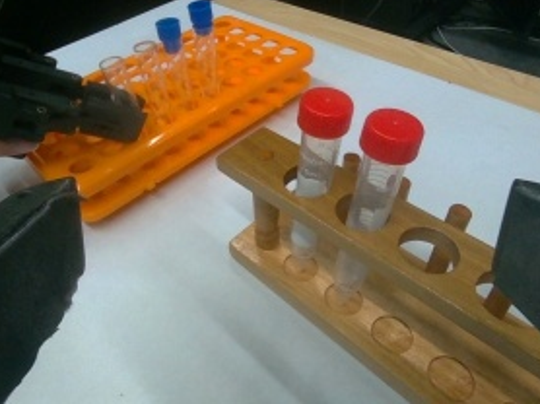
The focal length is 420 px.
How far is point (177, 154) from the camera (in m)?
0.317
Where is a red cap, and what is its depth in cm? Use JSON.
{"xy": [325, 103], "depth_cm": 15.9}
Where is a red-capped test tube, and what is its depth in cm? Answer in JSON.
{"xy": [391, 131], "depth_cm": 14.5}
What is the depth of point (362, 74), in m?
0.422
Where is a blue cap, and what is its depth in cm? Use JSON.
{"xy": [168, 30], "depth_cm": 27.5}
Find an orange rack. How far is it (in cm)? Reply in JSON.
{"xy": [117, 169], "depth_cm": 27.7}
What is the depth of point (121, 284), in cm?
26.2
